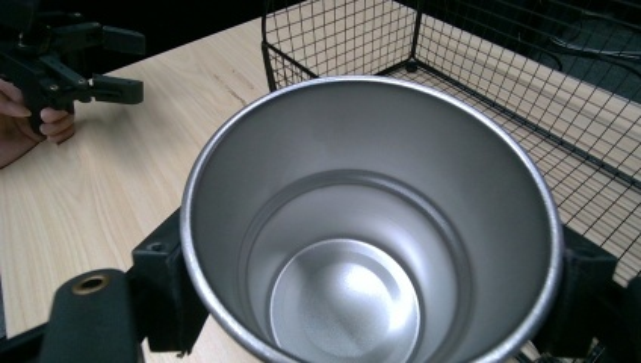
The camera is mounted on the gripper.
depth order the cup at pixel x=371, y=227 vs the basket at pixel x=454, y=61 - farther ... The basket
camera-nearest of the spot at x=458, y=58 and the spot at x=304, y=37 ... The spot at x=458, y=58
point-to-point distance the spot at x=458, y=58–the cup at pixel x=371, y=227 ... 0.40 metres
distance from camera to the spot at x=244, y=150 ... 0.08 metres
